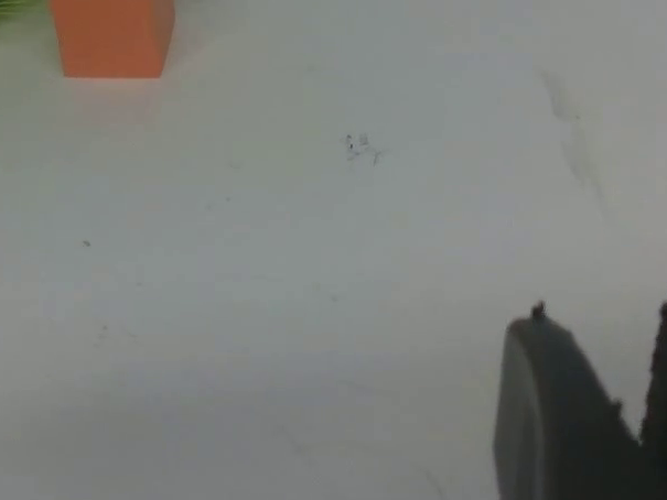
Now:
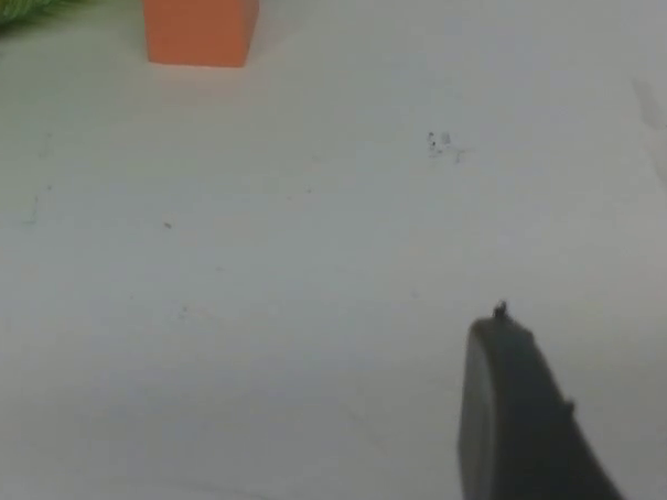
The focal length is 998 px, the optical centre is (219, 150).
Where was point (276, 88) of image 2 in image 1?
[193, 98]
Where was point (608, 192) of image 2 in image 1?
[521, 186]
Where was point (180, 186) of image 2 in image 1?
[98, 202]
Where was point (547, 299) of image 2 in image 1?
[464, 297]
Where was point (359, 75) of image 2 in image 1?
[276, 80]
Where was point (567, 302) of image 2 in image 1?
[484, 299]
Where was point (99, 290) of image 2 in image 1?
[17, 313]
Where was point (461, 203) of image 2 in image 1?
[378, 205]
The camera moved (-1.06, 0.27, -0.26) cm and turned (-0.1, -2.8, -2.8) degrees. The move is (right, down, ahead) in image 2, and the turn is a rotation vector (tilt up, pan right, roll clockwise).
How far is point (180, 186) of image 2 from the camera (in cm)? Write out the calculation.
Same point in image 1: (98, 202)
Lens distortion: small
Without the rotation = (98, 202) rotated by (0.1, 2.8, 2.8) degrees = (145, 195)
Parallax in x = 145 − 180 = -35 px
Pixels from centre = 145 − 219 = -74 px
Depth = (focal length × move right − pixels from centre × move ahead) / parallax = (998 × (-1.06) − (-74) × (-0.26)) / (-35) = (-1057.88 − 19.24) / (-35) = -1077.12 / (-35) = 30.8 cm
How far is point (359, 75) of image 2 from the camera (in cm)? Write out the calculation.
Same point in image 1: (276, 80)
Lens distortion: small
Without the rotation = (276, 80) rotated by (0.1, 2.8, 2.8) degrees = (329, 82)
Parallax in x = 329 − 359 = -30 px
Pixels from centre = 329 − 219 = 110 px
Depth = (focal length × move right − pixels from centre × move ahead) / parallax = (998 × (-1.06) − 110 × (-0.26)) / (-30) = (-1057.88 − (-28.6)) / (-30) = -1029.28 / (-30) = 34.3 cm
